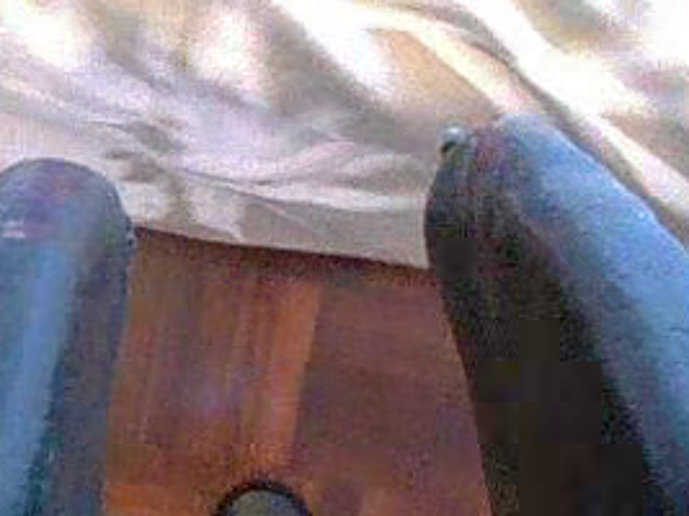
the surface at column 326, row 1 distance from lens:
0.283 m
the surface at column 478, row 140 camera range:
0.097 m
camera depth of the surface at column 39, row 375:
0.063 m
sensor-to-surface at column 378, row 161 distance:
0.348 m
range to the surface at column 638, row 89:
0.299 m
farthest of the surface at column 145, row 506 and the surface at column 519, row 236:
the surface at column 145, row 506
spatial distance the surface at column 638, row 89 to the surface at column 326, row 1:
0.092 m
